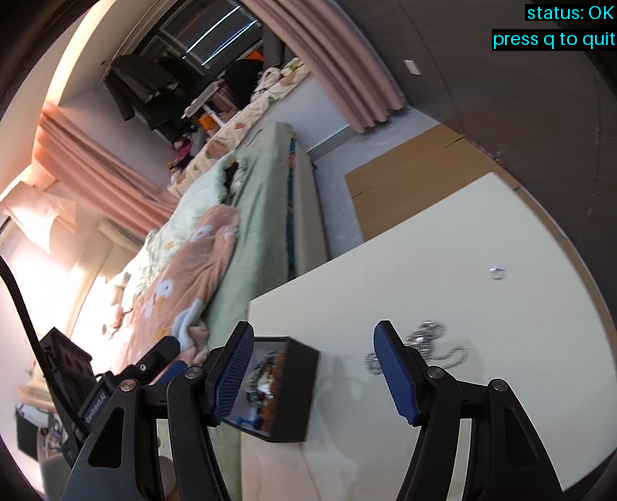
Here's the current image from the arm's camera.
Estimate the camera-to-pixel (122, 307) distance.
~109.3 cm

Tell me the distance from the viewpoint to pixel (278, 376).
~21.7 cm

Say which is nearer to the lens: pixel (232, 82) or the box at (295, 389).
the box at (295, 389)

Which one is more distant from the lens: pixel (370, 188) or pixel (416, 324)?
pixel (370, 188)

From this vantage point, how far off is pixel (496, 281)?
~17.9 cm

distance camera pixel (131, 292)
~107.9 cm

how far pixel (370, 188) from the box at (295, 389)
~105.4 cm

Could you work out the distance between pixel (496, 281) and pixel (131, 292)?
~152.7 cm

